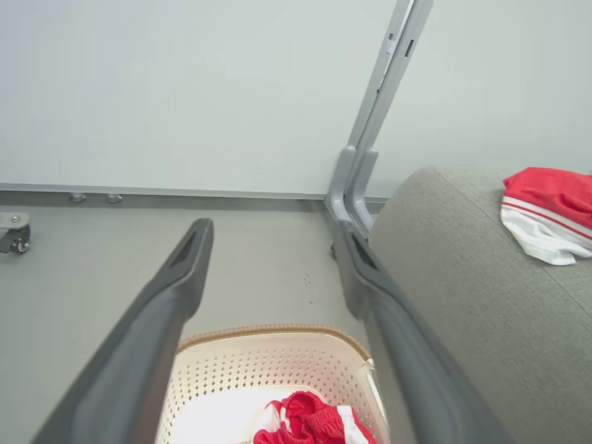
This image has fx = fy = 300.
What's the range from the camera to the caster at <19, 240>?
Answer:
0.538m.
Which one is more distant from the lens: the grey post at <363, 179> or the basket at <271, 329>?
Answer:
The grey post.
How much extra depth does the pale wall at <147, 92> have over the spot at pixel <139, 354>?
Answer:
0.507m.
